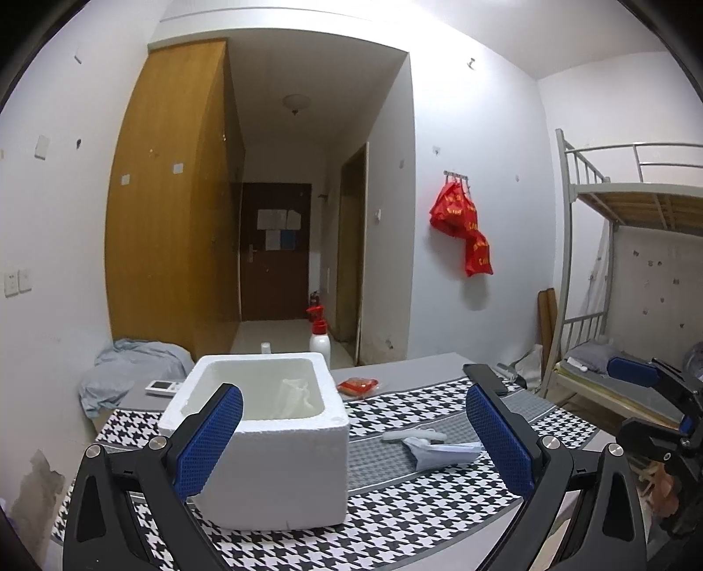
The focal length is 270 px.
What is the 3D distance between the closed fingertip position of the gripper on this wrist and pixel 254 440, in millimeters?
128

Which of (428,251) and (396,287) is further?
(396,287)

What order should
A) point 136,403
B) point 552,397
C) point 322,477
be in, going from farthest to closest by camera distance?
point 552,397 > point 136,403 > point 322,477

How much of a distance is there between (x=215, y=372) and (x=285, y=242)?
3.720 meters

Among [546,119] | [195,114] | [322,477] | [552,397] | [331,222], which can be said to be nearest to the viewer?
[322,477]

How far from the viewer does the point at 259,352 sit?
2.706m

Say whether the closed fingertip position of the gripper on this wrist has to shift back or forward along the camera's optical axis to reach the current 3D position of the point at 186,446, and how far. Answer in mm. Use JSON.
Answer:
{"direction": "back", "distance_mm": 65}

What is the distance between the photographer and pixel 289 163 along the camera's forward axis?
3.565 metres

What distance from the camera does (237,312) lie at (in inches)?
140.30

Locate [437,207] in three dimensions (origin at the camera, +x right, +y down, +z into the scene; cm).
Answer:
(48.5, -56.7, 143.3)

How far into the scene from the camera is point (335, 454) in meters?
0.215

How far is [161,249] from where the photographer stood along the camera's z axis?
1178 mm

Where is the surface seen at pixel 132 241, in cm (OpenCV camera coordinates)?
(-122.9, -36.1, 110.4)

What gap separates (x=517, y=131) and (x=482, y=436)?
8.334 feet

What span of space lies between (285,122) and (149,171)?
6.823ft

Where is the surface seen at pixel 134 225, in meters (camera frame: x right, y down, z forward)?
(-1.216, -0.445, 1.089)

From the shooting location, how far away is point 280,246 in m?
3.795

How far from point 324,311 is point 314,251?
3.058 feet

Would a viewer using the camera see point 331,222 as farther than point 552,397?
Yes

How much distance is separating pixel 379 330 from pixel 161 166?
73.52 inches

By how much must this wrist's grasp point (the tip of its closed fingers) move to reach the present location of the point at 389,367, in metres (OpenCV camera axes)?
(0.098, 0.130, 0.582)

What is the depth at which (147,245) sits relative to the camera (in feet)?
3.752

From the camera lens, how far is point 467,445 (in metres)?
0.331

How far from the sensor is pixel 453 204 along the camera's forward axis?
1440 mm

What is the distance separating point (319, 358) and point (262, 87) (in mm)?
2558

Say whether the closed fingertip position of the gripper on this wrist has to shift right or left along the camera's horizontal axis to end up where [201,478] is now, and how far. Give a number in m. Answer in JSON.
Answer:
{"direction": "left", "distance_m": 0.050}

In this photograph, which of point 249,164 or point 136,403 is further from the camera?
point 249,164
